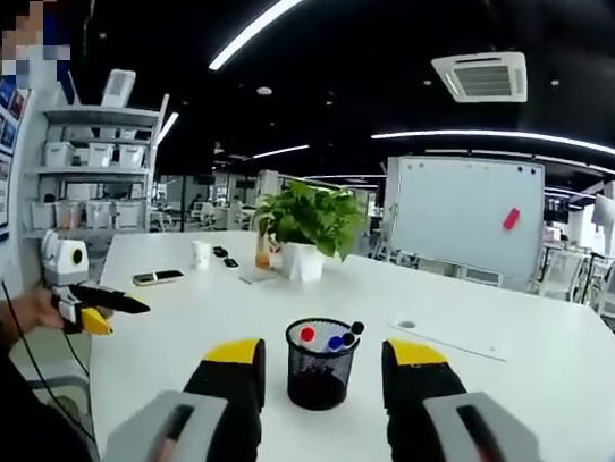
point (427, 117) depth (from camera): 3.056 m
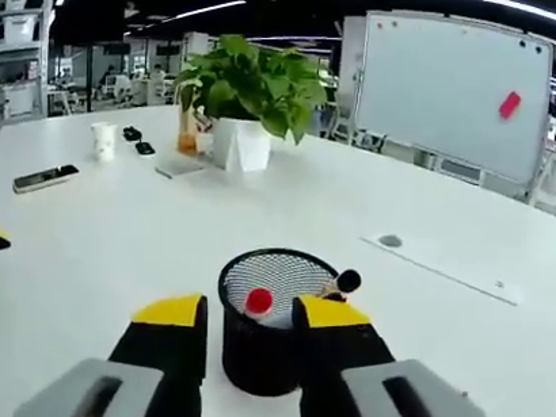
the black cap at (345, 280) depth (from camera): 0.167 m
